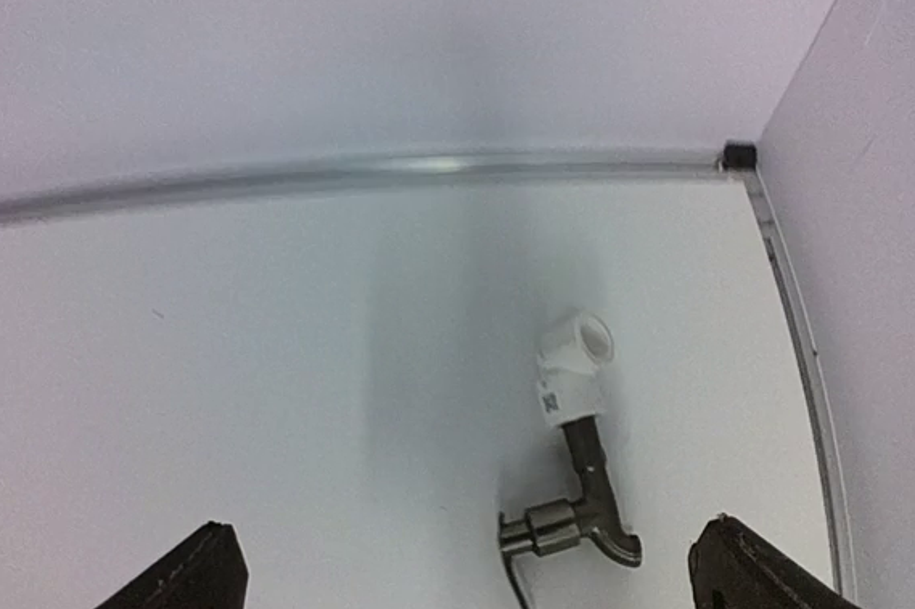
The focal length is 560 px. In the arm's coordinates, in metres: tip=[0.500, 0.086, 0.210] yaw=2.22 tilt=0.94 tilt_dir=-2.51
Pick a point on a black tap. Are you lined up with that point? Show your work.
Black tap: pixel (573, 519)
Where the gripper would land if it went straight down: (465, 552)
Gap right in the image ≈ 0.058 m
Gap up in the image ≈ 0.016 m
Image right, in the arm's axes = (cos(yaw), sin(yaw)) = (cos(2.22), sin(2.22)) = (-0.605, 0.797)
Image up, in the arm's axes = (-sin(yaw), cos(yaw)) = (-0.797, -0.605)
Move = gap right × image right + gap up × image up = 0.058 × (-0.605, 0.797) + 0.016 × (-0.797, -0.605) = (-0.048, 0.037) m
Target = tip + move = (0.500, 0.086) + (-0.048, 0.037) = (0.452, 0.123) m
Distance to move = √((-0.048)² + 0.037²) = 0.061 m
Lined up (within 0.02 m)? 0.061 ≥ 0.02, so no
